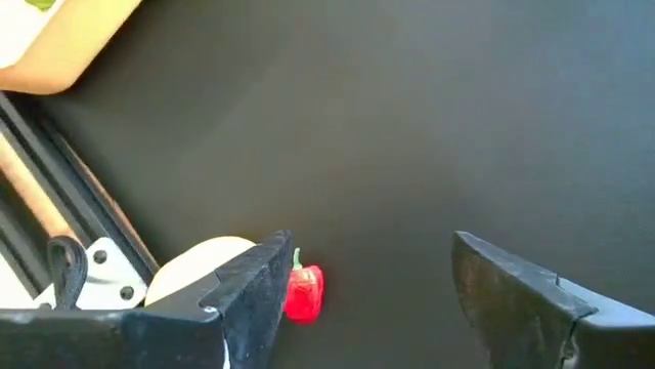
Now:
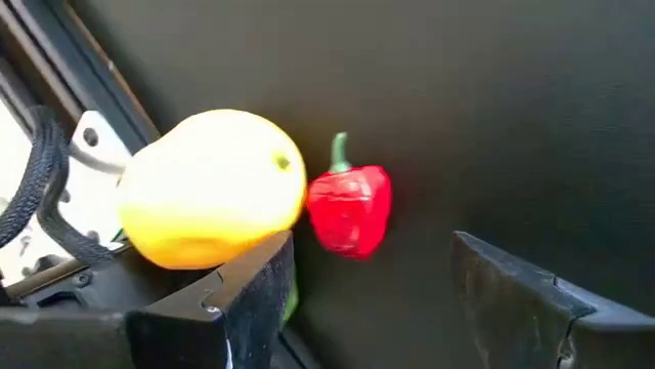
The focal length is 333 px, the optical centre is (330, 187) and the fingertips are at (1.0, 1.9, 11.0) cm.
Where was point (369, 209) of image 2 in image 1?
[314, 289]
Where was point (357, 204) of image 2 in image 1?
[308, 286]
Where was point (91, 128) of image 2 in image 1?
[101, 250]
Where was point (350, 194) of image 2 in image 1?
[304, 281]
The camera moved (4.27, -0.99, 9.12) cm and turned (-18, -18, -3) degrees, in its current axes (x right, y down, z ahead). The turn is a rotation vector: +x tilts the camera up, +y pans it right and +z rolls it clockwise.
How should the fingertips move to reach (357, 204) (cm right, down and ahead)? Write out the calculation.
In image 1: (308, 286)
Lens distortion: small
With the camera's turn undone = (308, 286) rotated by (18, 18, 3) degrees = (412, 181)
Shift in x = 412 - 357 = 55 px
Pixels from centre = 412 - 330 = 82 px
Depth = (focal length * move right - pixels from centre * move ahead) / shift = (333 * 4.27 - 82 * 9.12) / 55 = (1421.91 - 747.84) / 55 = 674.07 / 55 = 12.3 cm
Right of the camera = (x - centre x) * depth / focal length = (357 - 330) * 12.3 / 333 = 1.0 cm
Down from the camera = (y - centre y) * depth / focal length = (204 - 187) * 12.3 / 333 = 0.6 cm
From the fingertips = (right, down, depth) - fingertips = (1.0, 0.6, 12.3) - (1.0, 1.9, 11.0) = (0.0, -1.3, 1.3) cm
If I closed now, would that point be between the fingertips? no
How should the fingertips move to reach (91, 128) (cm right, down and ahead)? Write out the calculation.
In image 1: (101, 250)
Lens distortion: small
With the camera's turn undone = (101, 250) rotated by (18, 18, 3) degrees = (232, 134)
Shift in x = 232 - 91 = 141 px
Pixels from centre = 232 - 330 = -98 px
Depth = (focal length * move right - pixels from centre * move ahead) / shift = (333 * 4.27 - (-98) * 9.12) / 141 = (1421.91 - (-893.76)) / 141 = 2315.67 / 141 = 16.4 cm
Right of the camera ≈ -12.0 cm
Down from the camera ≈ -3.0 cm
From the fingertips = (right, down, depth) - fingertips = (-12.0, -3.0, 16.4) - (1.0, 1.9, 11.0) = (-13.0, -4.9, 5.4) cm
If I closed now, would that point be between the fingertips? no
